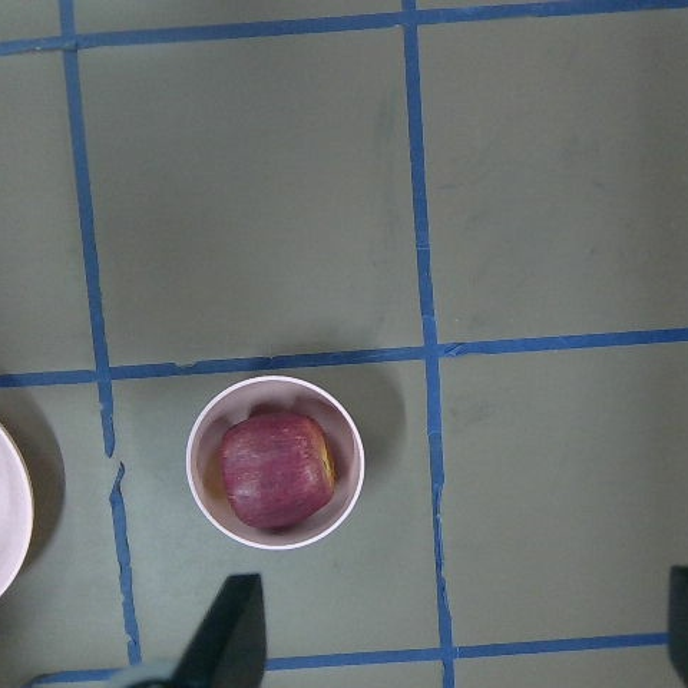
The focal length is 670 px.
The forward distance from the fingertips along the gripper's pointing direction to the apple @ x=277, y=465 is 27.5 centimeters.
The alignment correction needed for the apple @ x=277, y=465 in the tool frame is 10.4 centimeters left and 5.0 centimeters down.
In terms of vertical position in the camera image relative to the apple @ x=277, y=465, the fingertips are further down.
